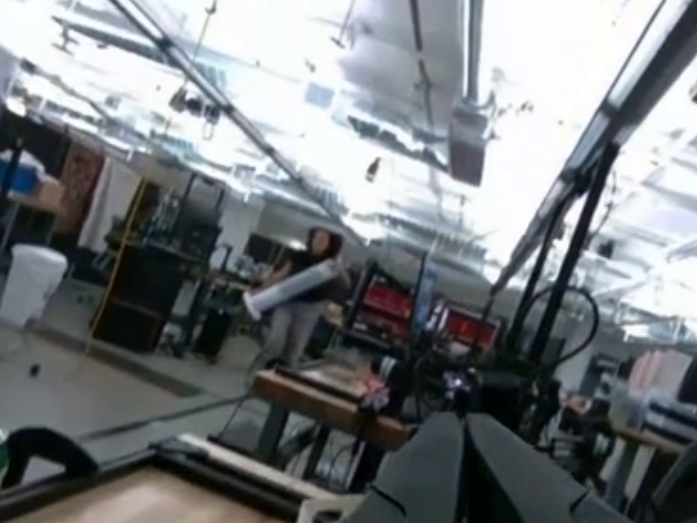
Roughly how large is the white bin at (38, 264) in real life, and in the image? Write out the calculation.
Real span ≈ 65.6 cm
Edges: (24, 324), (42, 246)
Span in the image = √((42 − 24)² + (324 − 246)²) = 80 px
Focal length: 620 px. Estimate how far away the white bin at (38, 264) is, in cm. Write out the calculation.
Distance from the camera = focal length × real span ÷ span in the image = 620 × 65.6 ÷ 80 = 508.4 cm
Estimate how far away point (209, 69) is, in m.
5.404
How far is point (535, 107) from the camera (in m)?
4.295
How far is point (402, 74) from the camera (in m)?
4.697
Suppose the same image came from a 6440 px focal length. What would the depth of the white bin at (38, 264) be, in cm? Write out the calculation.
Distance from the camera = focal length × real span ÷ span in the image = 6440 × 65.6 ÷ 80 = 5280.8 cm
